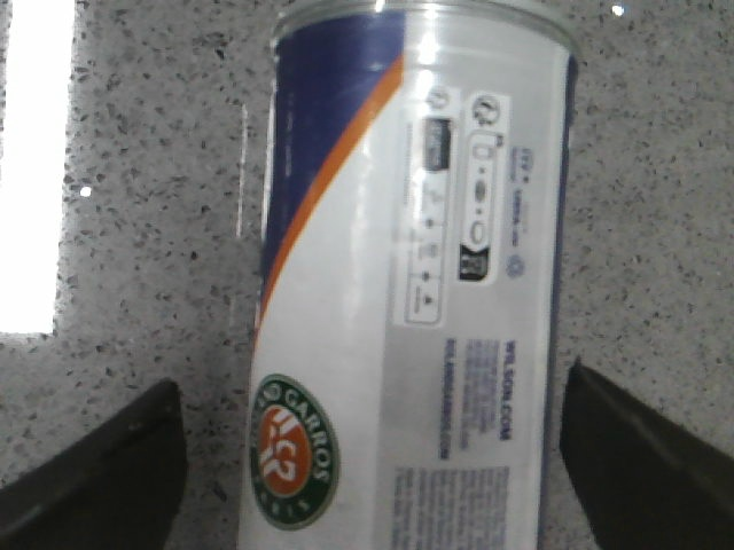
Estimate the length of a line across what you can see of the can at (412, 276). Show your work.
Real span ≈ 5.9 cm
Opposite edges: (262, 266), (555, 286)
Span in the image = √((555 − 262)² + (286 − 266)²) = 294 px
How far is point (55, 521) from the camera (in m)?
0.070
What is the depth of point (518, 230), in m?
0.108
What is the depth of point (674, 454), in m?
0.081
